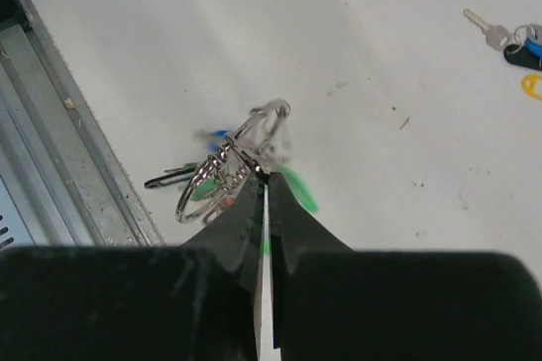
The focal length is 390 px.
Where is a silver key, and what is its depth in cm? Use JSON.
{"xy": [497, 35], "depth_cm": 37.2}
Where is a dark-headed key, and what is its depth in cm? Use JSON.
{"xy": [517, 54], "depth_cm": 36.7}
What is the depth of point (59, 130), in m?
0.33
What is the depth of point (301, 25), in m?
0.36
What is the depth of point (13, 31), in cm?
34.7
